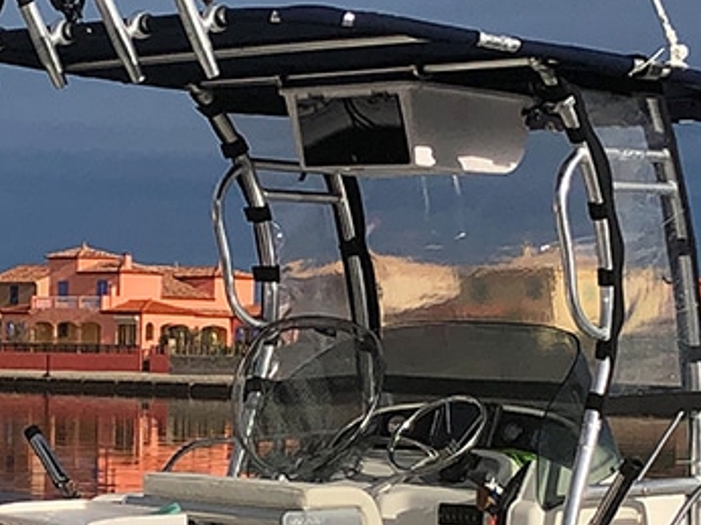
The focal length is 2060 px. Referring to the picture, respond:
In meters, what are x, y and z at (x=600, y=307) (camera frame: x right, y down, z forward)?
(0.78, 0.14, 6.49)

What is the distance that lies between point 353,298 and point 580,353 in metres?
1.19

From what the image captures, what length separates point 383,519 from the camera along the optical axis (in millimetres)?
6641

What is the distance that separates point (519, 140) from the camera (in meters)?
7.20

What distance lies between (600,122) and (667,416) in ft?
3.24

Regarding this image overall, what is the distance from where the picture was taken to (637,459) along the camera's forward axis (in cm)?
629

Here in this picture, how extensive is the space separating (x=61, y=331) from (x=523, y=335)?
59158mm

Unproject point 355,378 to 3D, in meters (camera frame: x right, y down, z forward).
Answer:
(0.02, 0.41, 7.38)

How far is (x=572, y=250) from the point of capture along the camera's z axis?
650 cm

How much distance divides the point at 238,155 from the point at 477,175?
2.98 feet

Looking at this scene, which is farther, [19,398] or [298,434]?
[19,398]

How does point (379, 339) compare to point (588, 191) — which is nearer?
point (588, 191)

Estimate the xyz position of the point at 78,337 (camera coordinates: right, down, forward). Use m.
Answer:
(-8.58, 2.36, 64.96)

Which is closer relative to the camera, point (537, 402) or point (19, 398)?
point (537, 402)

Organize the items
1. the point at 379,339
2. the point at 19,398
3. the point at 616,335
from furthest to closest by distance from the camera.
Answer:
the point at 19,398 → the point at 379,339 → the point at 616,335

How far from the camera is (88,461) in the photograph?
3630 cm

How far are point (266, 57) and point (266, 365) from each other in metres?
1.26

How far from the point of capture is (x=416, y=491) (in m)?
6.66

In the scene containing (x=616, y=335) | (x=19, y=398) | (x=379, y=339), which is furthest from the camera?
(x=19, y=398)

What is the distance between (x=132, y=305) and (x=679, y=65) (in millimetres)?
58560

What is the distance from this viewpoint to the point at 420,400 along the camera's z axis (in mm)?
7462

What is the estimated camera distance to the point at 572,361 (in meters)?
7.04

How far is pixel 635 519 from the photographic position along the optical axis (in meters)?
7.01
